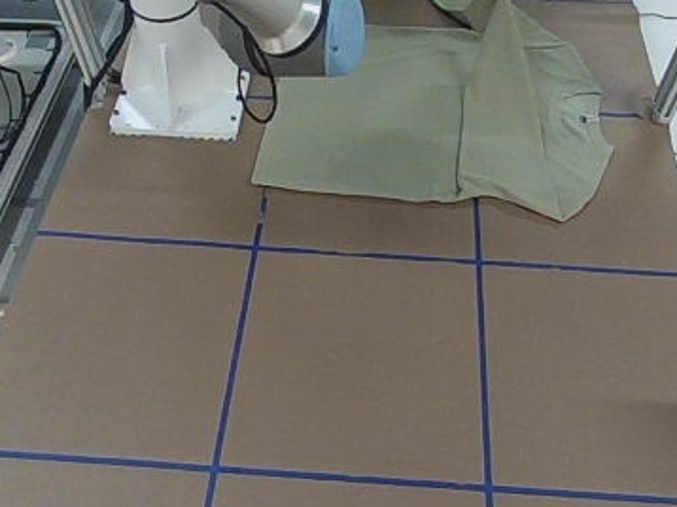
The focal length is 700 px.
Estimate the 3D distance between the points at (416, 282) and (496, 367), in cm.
20.3
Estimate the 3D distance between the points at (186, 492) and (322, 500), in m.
0.20
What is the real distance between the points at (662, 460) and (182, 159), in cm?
100.1
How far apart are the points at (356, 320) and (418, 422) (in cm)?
20.3
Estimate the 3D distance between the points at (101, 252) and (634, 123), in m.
1.08
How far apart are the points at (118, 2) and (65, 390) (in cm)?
72.7
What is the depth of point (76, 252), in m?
1.25
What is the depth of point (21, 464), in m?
1.03
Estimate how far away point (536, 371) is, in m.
1.12
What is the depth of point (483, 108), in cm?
144.6
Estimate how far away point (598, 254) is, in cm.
125.3
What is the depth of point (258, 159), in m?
1.37
